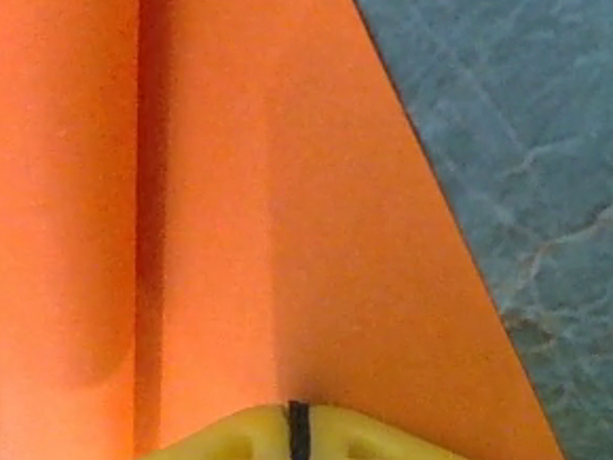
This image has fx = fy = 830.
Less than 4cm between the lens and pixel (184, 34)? no
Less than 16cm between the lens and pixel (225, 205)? yes
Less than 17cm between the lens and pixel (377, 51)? yes
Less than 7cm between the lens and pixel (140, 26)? no
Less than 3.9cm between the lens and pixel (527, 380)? no
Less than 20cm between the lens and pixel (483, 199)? yes
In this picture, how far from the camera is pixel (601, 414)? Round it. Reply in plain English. The camera is 7cm from pixel (601, 414).
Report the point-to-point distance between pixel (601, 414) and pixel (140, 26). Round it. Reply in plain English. Somewhere around 6cm.
